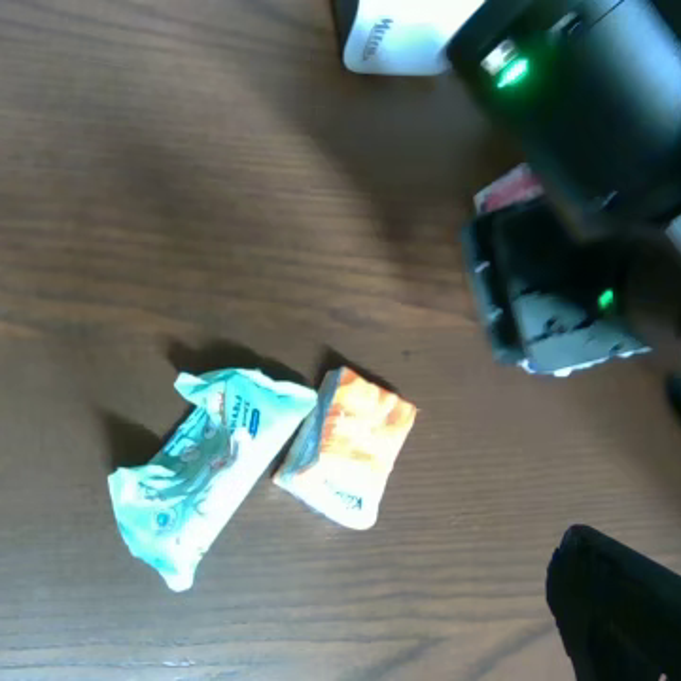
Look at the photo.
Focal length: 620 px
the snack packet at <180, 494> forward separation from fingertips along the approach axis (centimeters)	16.2
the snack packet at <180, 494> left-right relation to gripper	left
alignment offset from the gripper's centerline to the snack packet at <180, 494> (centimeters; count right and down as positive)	[-3.6, 12.4]
